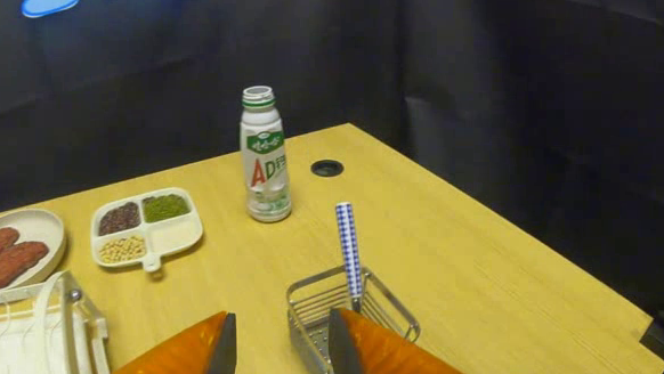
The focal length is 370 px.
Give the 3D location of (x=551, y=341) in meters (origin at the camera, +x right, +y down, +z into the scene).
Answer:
(0.225, 0.177, 0.296)

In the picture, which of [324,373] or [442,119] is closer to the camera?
[324,373]

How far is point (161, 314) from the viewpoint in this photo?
0.340 m

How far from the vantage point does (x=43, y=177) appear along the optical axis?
57.4 cm

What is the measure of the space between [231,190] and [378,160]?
0.251m

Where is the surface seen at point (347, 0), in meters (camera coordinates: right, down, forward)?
(0.050, -0.501, 0.781)

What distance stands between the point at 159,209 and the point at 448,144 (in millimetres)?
706

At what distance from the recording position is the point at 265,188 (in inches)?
17.88

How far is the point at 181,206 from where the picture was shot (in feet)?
1.605

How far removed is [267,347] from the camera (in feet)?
1.033

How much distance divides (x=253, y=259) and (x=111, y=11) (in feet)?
1.890

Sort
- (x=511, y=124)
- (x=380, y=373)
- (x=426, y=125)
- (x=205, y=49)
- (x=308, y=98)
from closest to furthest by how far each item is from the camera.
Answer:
(x=380, y=373) < (x=205, y=49) < (x=511, y=124) < (x=308, y=98) < (x=426, y=125)

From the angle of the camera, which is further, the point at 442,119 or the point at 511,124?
the point at 442,119

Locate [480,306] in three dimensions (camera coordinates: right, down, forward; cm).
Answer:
(15.7, 14.1, 34.9)

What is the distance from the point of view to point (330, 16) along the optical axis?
781mm

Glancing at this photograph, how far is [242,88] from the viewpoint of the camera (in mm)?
753

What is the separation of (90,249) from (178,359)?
1.375 ft

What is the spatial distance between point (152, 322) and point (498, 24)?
0.851 metres

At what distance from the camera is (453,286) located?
377 millimetres

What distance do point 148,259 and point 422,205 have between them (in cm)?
36.2

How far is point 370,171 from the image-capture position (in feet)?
1.952

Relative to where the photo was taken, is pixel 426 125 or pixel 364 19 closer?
pixel 364 19

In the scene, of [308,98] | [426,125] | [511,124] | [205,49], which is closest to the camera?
[205,49]
